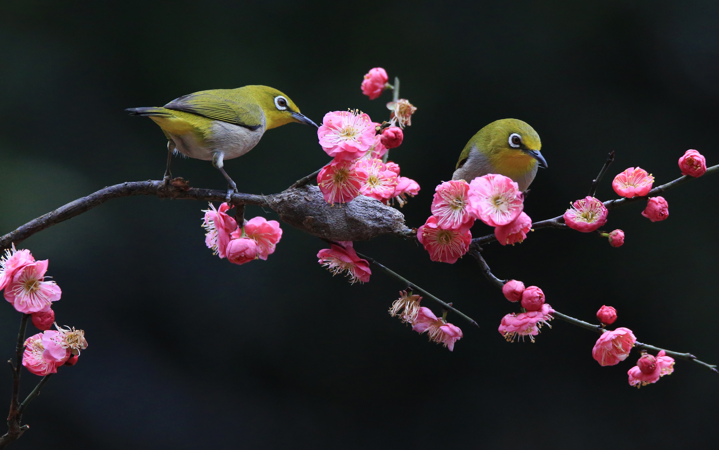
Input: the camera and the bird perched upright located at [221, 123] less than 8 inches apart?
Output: no
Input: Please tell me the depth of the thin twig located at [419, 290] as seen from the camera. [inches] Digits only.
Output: 14.0
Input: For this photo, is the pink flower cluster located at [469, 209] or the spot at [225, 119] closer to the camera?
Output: pink flower cluster located at [469, 209]
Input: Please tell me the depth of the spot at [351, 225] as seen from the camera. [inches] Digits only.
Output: 13.3
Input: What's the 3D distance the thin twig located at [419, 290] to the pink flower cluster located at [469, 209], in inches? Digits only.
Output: 2.8
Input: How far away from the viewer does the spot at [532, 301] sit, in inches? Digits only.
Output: 13.0
